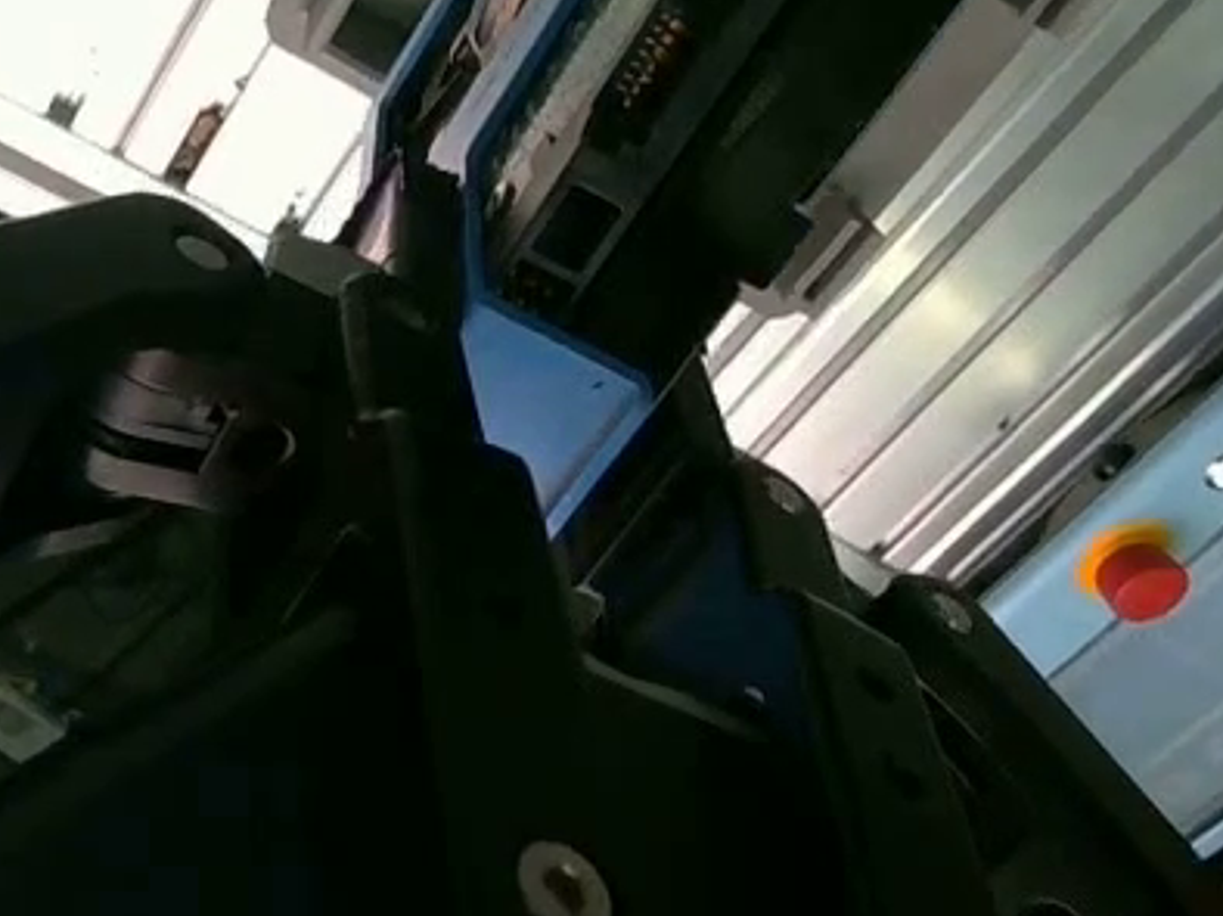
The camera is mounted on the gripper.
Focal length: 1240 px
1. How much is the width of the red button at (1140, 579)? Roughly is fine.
3 cm
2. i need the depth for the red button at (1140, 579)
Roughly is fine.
44 cm
